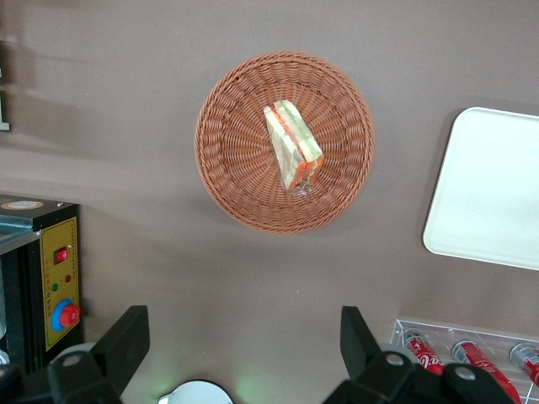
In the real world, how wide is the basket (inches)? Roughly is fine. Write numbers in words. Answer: twelve inches
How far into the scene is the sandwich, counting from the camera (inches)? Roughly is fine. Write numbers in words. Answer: nineteen inches
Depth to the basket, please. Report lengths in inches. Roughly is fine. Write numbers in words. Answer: twenty-three inches
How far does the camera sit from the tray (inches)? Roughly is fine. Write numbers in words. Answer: twenty-three inches
